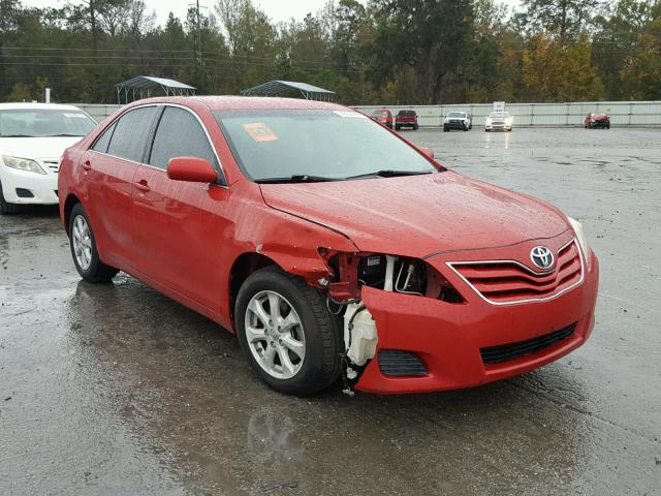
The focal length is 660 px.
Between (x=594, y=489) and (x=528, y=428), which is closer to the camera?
(x=594, y=489)

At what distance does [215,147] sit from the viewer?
163 inches

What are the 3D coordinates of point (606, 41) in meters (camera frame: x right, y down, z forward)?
(33.22, -24.78, 79.44)

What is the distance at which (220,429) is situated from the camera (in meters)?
3.27

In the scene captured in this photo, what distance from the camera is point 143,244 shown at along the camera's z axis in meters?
4.66

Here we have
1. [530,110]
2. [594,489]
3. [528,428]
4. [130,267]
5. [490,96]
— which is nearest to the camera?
[594,489]

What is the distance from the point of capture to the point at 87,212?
5547 mm

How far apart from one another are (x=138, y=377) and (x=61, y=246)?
13.5 ft

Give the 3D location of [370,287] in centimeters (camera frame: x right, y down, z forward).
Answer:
(19, 19, 311)

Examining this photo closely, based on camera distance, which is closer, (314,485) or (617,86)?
(314,485)

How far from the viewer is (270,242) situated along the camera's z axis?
3471mm

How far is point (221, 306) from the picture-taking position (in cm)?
391

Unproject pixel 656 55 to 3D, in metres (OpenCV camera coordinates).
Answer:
(34.13, -20.17, 69.19)

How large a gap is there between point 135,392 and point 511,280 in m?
2.13

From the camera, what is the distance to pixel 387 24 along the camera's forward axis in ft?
232

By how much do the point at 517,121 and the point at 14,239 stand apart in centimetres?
5203

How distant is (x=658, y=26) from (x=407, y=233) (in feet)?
263

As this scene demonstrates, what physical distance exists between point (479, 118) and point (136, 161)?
179 ft

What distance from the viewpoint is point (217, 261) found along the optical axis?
12.7 feet

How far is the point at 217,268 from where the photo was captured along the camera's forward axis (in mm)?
3867

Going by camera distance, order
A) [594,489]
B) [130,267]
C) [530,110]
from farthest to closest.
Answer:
[530,110] → [130,267] → [594,489]

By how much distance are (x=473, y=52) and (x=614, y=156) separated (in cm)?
5281
